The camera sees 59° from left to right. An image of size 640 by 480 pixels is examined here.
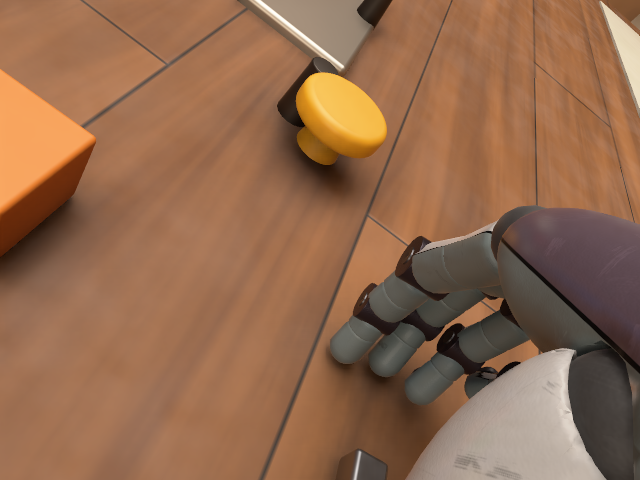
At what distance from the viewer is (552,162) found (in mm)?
485

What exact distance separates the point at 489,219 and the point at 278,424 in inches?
8.75

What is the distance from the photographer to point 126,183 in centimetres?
21.4

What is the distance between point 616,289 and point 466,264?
6.2cm

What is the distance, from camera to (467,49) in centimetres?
53.7

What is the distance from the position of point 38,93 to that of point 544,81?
1.806 feet

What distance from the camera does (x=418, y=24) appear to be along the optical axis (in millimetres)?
502

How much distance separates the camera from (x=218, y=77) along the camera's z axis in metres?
0.287

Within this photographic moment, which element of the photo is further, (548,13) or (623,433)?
(548,13)

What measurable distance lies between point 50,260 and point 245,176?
0.321 ft

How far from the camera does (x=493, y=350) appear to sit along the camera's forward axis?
19.8 centimetres

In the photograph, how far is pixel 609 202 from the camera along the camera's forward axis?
507 mm

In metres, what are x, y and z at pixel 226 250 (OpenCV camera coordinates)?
(-0.037, 0.004, 0.222)

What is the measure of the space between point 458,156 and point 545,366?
0.323 m

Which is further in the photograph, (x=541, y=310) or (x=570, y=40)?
(x=570, y=40)

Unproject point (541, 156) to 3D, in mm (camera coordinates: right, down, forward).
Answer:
(187, -71, 479)

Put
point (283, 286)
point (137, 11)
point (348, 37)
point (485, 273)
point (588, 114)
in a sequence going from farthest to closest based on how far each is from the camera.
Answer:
point (588, 114) > point (348, 37) > point (137, 11) > point (283, 286) > point (485, 273)

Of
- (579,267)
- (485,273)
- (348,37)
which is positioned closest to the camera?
(579,267)

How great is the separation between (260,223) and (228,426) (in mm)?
91

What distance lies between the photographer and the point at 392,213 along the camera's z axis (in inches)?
11.92

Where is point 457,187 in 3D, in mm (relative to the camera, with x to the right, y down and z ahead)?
(88, -34, 362)

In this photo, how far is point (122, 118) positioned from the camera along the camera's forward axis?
23.3 centimetres

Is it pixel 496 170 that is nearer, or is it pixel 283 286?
pixel 283 286
